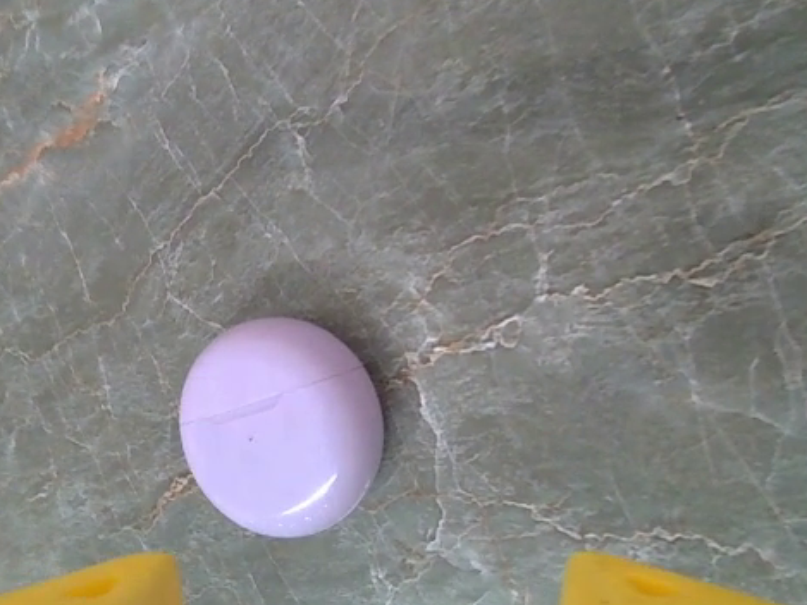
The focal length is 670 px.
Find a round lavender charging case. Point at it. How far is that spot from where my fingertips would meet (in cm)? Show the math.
Where the fingertips would meet: pixel (370, 582), depth: about 9.3 cm
Round lavender charging case: pixel (279, 413), depth: about 14.1 cm
Forward = object depth - fingertip depth = 14.1 - 9.3 = 4.8 cm
Right of the fingertips: about -1.9 cm
Down from the fingertips: about -1.8 cm
Distance = sqrt(forward^2 + right^2 + down^2) = sqrt(4.8^2 + (-1.9)^2 + (-1.8)^2) = 5.5 cm
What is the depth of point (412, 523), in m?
0.153
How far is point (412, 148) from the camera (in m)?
0.145
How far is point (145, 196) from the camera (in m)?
0.178
